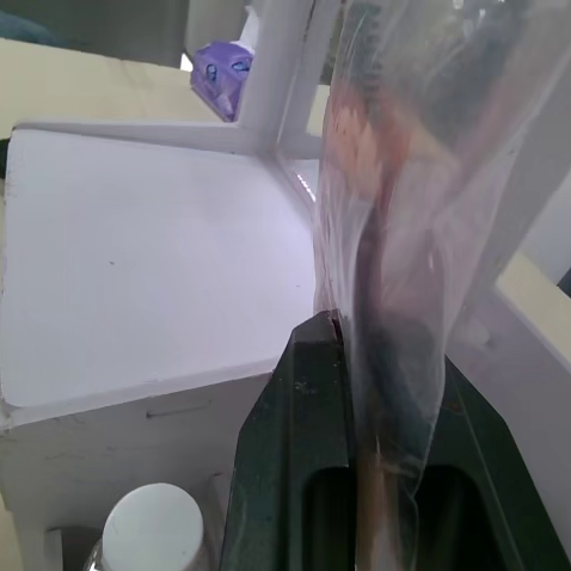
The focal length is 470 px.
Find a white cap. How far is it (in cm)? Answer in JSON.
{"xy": [155, 528], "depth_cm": 10.8}
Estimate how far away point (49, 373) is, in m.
0.12
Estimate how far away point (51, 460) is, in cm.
12.3
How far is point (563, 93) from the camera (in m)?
0.08
